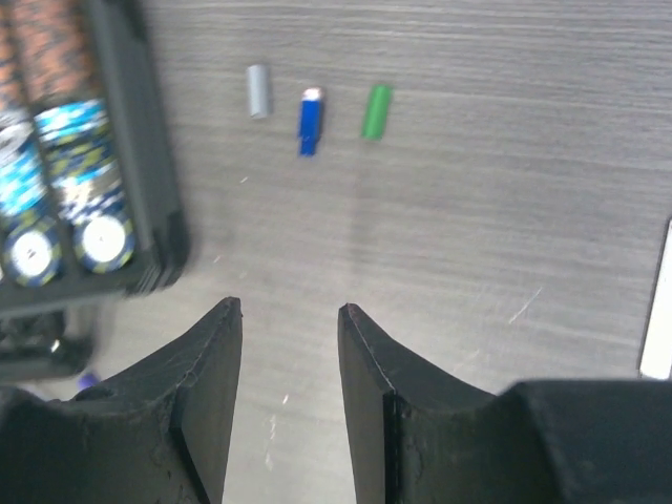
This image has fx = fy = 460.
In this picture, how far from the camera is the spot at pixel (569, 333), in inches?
The depth is 11 in.

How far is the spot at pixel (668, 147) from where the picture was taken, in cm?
26 cm or so.

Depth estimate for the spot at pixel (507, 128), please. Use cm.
About 27 cm from the camera.

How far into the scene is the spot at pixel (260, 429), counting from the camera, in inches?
Maybe 12 in.

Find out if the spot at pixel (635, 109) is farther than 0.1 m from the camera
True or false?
true

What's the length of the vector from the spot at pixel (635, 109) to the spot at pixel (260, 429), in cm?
I get 30 cm.

